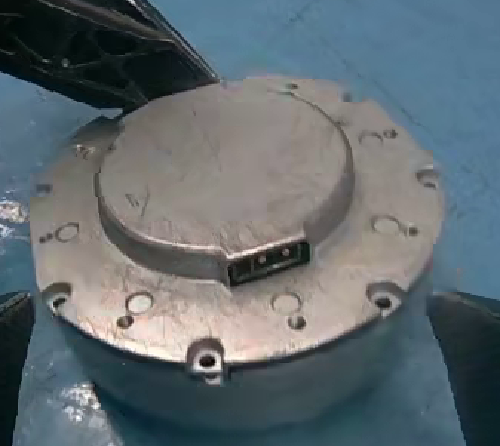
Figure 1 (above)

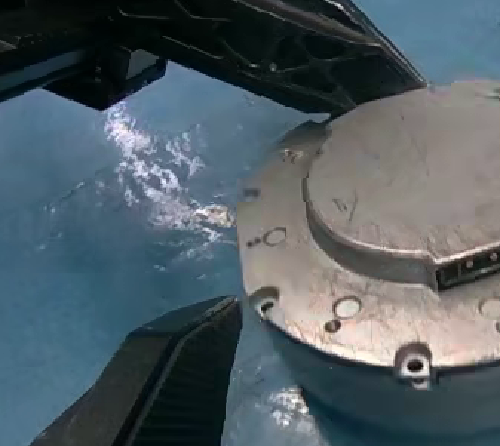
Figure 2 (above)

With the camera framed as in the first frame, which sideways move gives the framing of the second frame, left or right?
left

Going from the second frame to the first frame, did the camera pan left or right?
right

